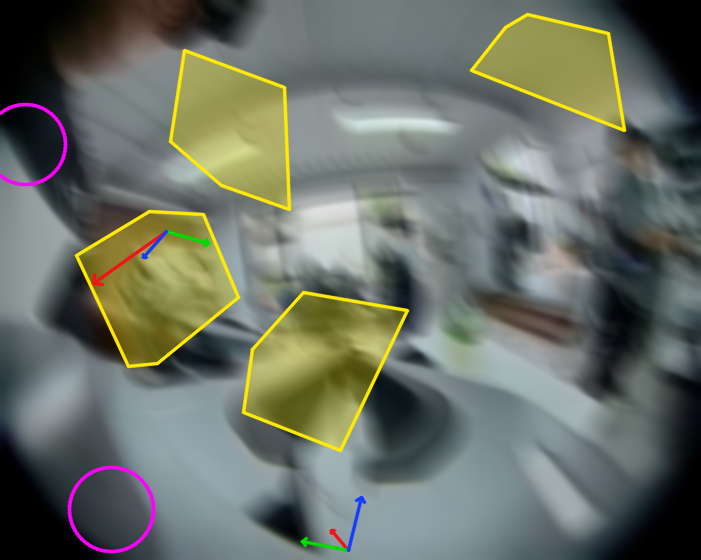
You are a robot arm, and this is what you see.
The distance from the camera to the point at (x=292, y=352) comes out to 207 cm.
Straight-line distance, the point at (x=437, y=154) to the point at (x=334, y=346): 360 cm.
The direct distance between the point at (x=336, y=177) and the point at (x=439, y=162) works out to 216 cm.
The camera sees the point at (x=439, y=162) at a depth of 279 cm.
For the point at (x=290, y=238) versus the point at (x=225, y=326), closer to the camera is the point at (x=225, y=326).
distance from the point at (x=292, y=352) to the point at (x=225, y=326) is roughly 226 cm
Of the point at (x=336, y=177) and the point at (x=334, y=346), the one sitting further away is the point at (x=336, y=177).
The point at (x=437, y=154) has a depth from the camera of 252 cm.
